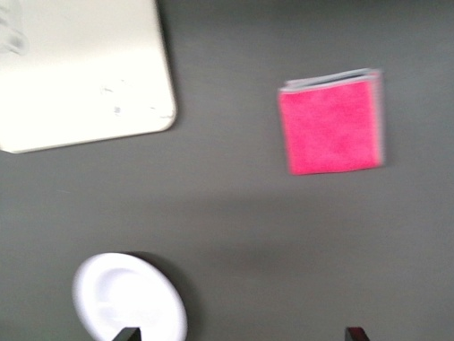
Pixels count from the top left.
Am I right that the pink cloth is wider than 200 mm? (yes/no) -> No
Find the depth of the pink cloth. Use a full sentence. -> In camera coordinates, the pink cloth has a depth of 450 mm.
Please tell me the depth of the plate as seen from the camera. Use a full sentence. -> The camera depth at the plate is 657 mm.
